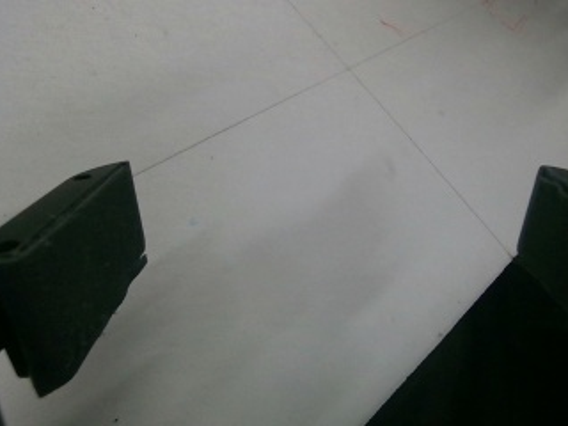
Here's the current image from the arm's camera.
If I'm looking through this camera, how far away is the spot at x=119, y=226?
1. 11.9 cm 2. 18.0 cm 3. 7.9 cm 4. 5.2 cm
3.
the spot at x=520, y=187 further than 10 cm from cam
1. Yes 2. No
1.
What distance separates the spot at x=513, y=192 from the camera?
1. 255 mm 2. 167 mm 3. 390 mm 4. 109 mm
2.
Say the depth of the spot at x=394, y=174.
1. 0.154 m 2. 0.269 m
1.
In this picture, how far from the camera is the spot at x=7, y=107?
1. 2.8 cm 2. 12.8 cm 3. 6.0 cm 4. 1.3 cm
2.
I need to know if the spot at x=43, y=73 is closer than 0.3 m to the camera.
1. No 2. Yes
2.
